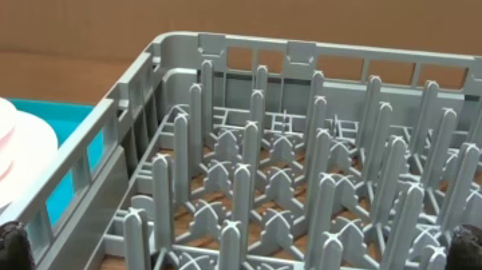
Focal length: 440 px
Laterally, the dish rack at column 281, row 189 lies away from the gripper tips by 4 centimetres to the right.
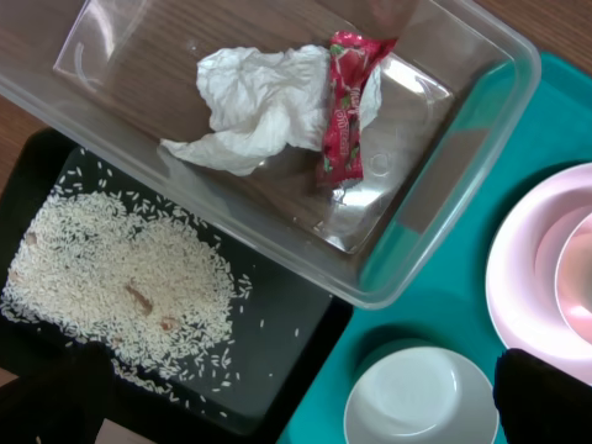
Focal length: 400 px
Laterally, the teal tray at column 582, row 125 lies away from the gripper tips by 23 centimetres to the right.
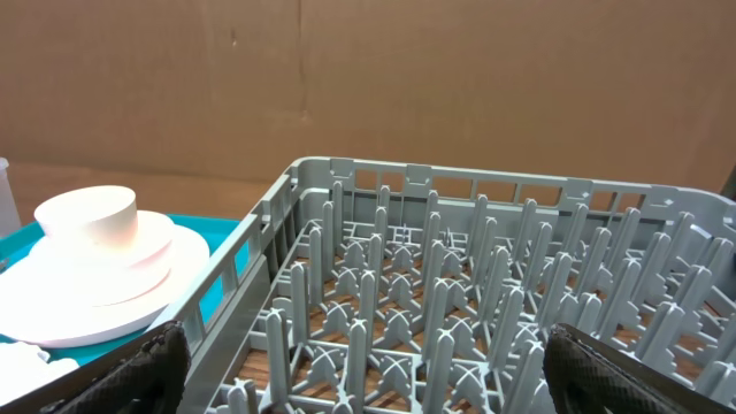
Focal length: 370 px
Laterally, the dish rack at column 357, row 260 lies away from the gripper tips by 1 centimetre to the left.
